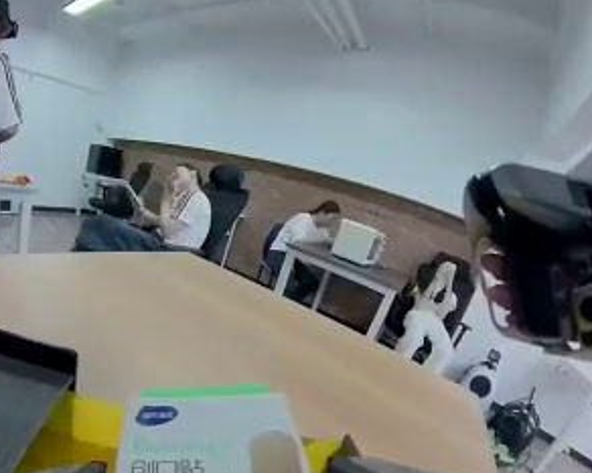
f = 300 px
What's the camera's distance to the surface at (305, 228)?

I'd say 2.78m.

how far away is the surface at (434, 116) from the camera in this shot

2.91m or so.

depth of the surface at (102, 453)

Estimated at 0.14m.

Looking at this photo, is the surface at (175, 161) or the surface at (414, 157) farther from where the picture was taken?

The surface at (175, 161) is farther.

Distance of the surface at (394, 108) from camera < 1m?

No

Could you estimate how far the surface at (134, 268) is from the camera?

The surface at (134, 268) sits about 0.56m away.

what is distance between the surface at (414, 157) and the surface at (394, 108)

That's roughly 0.51m.

